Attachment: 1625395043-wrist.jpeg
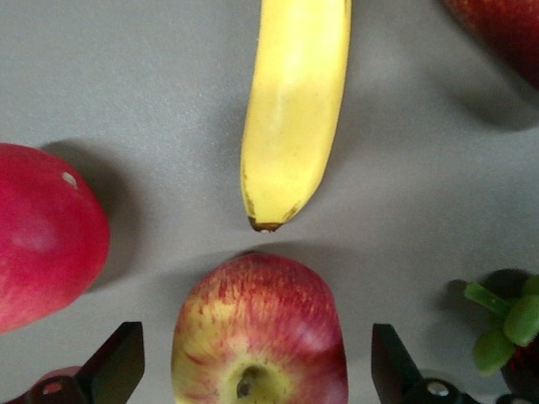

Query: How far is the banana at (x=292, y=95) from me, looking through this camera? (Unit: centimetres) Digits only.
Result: 14.2
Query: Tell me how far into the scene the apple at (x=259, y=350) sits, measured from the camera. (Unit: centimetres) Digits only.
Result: 13.5
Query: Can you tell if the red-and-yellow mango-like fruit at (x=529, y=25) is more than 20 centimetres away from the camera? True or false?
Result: False
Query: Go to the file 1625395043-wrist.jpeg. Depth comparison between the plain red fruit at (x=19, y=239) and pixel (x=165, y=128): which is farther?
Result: pixel (x=165, y=128)
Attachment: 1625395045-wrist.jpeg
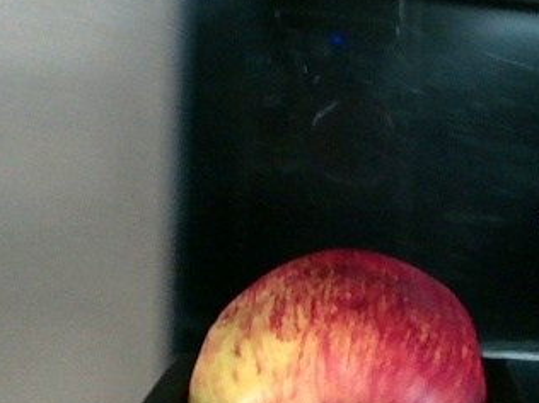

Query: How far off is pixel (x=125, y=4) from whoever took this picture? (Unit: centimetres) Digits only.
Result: 30.5
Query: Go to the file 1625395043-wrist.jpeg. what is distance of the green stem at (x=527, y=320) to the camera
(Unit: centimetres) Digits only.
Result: 15.2
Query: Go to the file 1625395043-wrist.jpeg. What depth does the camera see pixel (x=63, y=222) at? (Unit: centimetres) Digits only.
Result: 14.4
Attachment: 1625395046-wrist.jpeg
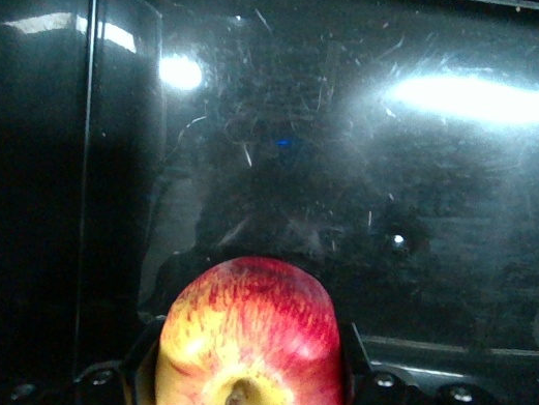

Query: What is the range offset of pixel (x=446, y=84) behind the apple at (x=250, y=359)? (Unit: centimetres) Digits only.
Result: 4.6
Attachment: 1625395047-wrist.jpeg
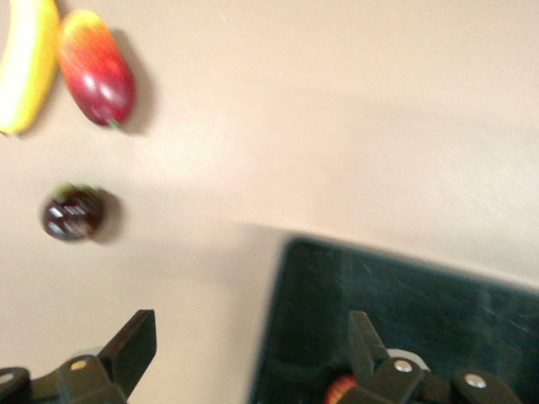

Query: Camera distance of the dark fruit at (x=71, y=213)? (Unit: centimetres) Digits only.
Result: 33.3
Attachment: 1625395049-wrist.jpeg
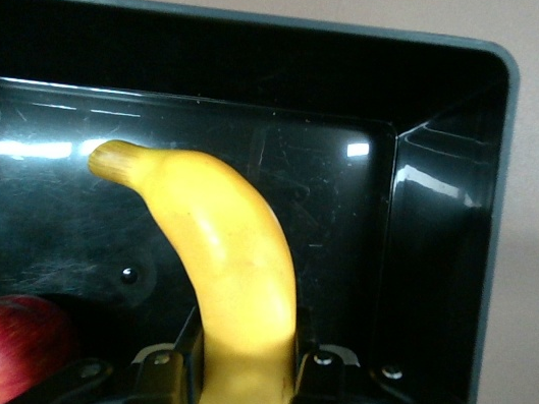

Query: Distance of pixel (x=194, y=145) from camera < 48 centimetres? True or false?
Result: True
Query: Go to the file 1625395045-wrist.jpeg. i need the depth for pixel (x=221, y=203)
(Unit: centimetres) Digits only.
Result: 27.7
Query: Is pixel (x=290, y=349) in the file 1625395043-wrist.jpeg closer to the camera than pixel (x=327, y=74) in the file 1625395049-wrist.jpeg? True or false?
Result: True
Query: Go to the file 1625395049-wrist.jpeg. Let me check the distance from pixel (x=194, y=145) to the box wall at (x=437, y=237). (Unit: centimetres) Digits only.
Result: 14.1
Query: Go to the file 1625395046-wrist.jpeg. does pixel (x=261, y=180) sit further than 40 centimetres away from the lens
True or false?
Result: False
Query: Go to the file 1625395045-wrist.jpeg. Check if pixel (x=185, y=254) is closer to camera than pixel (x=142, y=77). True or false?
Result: True
